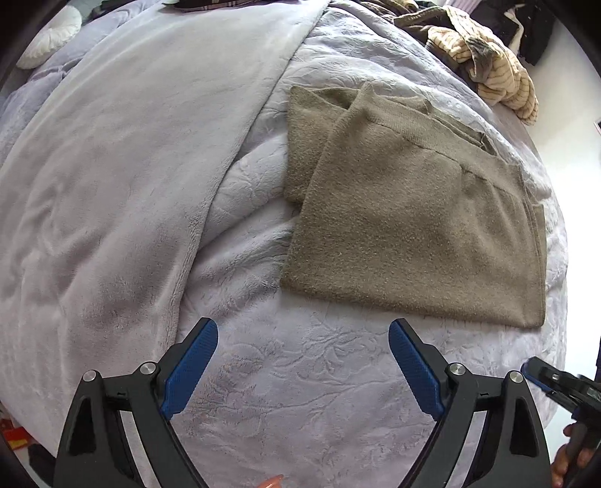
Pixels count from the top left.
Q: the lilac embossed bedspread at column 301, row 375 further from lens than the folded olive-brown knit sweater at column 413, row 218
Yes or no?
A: no
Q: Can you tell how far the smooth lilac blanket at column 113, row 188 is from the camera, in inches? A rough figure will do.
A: ~6 in
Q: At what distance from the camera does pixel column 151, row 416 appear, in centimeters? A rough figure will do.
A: ~4 cm
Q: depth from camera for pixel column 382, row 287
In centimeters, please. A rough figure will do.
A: ~20 cm
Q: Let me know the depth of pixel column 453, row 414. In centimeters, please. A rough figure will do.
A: ~4 cm
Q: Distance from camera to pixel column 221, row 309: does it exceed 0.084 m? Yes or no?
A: yes
